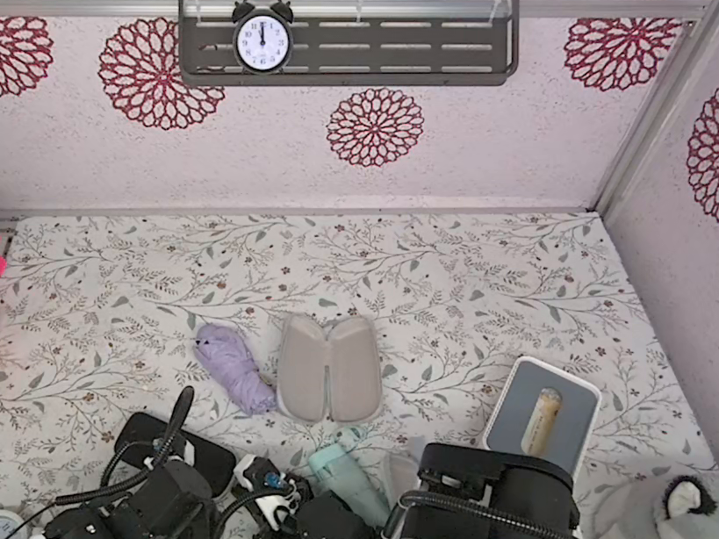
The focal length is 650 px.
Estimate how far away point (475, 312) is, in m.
1.10
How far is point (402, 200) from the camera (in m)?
1.28
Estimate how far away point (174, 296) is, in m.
1.12
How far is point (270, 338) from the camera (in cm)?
105.7
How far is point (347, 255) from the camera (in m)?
1.18
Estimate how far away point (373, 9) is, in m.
0.95
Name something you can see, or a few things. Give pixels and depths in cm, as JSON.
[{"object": "black alarm clock", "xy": [262, 43], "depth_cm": 92.1}, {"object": "grey husky plush", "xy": [641, 531], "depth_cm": 77.3}, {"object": "beige roll in tray", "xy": [544, 416], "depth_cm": 94.7}]
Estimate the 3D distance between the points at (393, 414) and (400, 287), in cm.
24.8
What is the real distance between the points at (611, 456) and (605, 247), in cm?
42.4
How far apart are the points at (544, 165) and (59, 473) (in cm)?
99.0
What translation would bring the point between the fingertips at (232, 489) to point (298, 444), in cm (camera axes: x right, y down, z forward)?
9.4, -4.7, 5.4
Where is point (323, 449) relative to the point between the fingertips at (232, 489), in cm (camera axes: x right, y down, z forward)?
12.8, -4.6, 3.6
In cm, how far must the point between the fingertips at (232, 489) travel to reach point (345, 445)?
17.3
